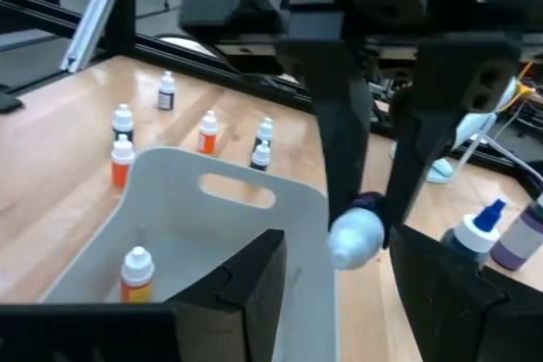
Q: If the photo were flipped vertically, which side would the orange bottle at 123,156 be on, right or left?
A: left
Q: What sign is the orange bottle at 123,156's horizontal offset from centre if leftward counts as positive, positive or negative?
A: positive
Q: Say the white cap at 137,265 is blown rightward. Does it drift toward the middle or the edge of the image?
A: the middle
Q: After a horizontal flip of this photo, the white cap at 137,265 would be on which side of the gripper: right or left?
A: right
